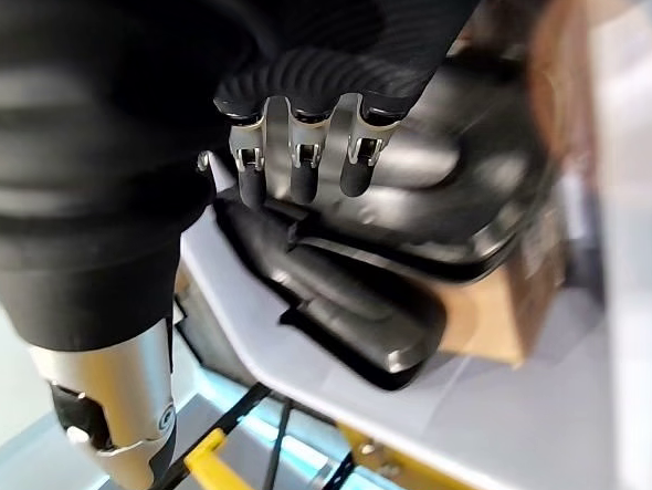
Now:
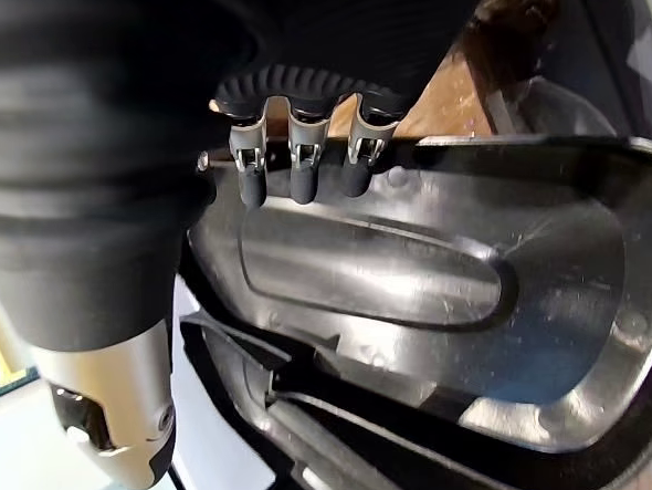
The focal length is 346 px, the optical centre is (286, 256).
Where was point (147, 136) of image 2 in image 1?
on the gripper
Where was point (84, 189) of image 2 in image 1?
on the gripper
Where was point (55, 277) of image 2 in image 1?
on the gripper
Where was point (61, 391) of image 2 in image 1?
on the gripper
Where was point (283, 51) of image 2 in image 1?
on the gripper
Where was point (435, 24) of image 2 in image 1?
on the gripper
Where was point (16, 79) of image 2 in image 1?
on the gripper
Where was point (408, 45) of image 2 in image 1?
on the gripper
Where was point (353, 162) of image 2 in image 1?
on the gripper
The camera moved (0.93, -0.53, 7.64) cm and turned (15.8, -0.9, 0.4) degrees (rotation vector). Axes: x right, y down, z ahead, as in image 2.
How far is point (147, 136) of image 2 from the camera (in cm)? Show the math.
Same point in image 1: it moves with the camera, so can't triangulate
Estimated depth ≈ 5.2 cm
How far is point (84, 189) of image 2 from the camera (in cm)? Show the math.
Same point in image 1: it moves with the camera, so can't triangulate
Estimated depth ≈ 5.2 cm
